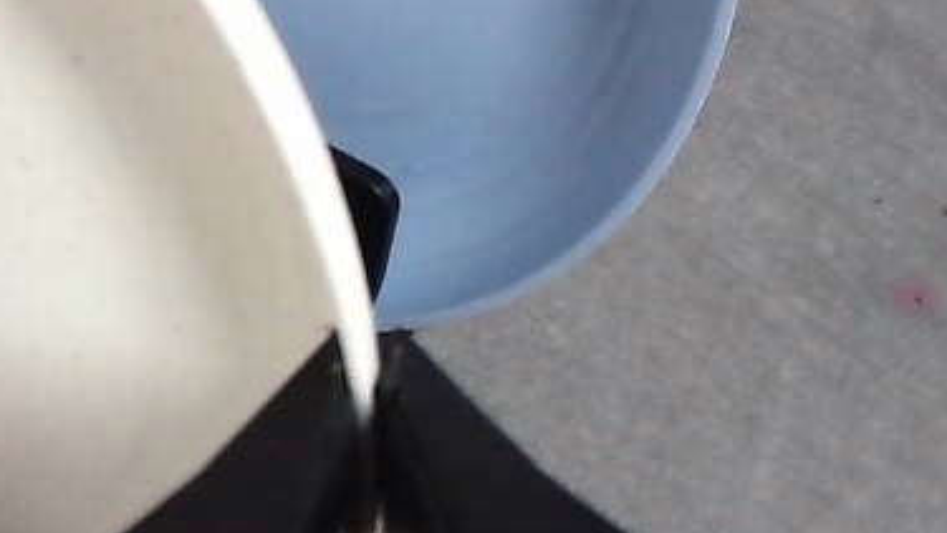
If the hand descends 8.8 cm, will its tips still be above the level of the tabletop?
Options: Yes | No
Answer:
Yes
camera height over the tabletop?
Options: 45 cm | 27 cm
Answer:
27 cm
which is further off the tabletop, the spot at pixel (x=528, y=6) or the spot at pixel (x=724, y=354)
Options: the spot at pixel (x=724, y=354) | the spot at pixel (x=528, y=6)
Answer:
the spot at pixel (x=528, y=6)
